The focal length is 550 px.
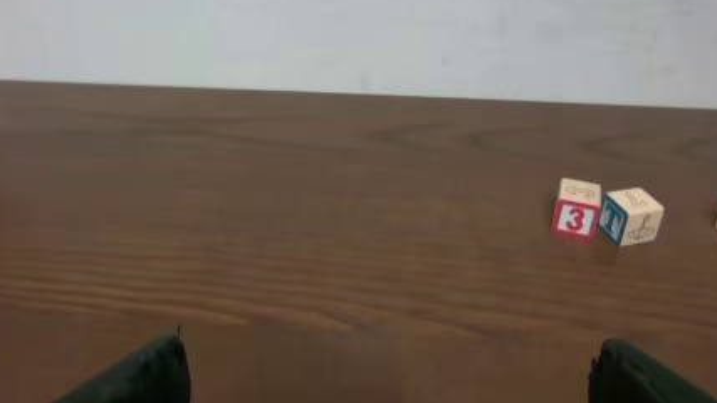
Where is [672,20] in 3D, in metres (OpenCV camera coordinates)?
(0.320, -0.184, 0.525)

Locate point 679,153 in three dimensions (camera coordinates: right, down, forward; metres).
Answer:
(0.302, -0.045, 0.493)

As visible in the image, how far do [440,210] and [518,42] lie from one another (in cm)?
24.0

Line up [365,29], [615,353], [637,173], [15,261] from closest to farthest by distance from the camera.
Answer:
1. [615,353]
2. [15,261]
3. [637,173]
4. [365,29]

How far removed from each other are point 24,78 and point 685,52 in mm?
733

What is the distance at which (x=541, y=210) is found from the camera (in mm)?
421

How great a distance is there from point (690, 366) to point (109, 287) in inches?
13.80

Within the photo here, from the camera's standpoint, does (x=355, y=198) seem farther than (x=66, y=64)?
No

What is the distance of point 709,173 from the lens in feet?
1.52

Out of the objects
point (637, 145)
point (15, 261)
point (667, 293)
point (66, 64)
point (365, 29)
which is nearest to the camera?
point (667, 293)

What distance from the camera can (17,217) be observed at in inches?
16.65

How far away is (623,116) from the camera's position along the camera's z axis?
559mm

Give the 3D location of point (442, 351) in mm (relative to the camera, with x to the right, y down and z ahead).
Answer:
(48, 84, 309)

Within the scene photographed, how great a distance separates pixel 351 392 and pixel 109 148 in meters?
0.35

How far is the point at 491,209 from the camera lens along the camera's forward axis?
16.71 inches

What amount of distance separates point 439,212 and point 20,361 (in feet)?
0.92

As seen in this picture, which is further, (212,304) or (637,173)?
(637,173)

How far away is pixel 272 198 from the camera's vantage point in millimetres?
440

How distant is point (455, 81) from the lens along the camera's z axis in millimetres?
585

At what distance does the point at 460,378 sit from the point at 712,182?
31.8cm

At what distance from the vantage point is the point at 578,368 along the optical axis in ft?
0.97

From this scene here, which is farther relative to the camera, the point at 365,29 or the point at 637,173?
the point at 365,29

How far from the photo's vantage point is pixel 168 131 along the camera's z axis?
540 mm
